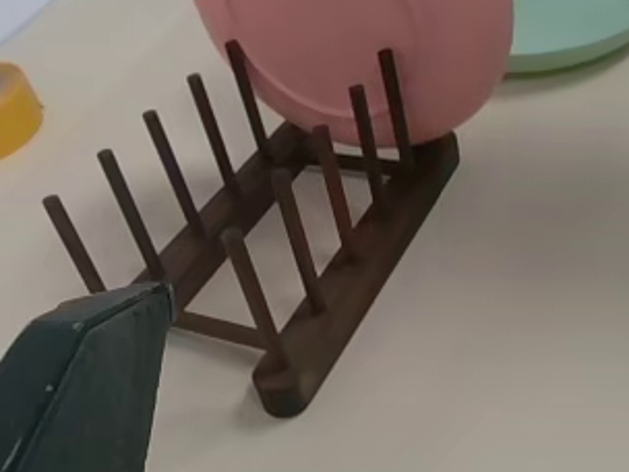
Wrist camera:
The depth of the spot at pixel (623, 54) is 0.511 m.
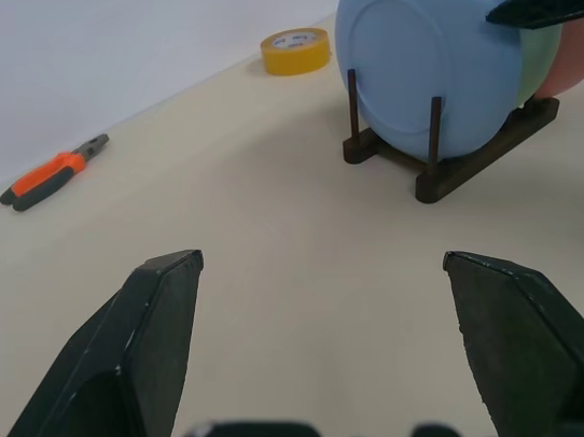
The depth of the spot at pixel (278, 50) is 0.621 m.
